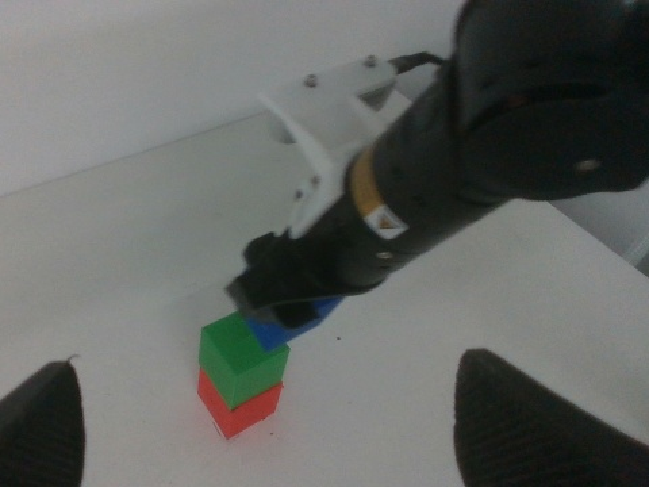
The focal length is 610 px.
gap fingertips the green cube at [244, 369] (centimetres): 33.1
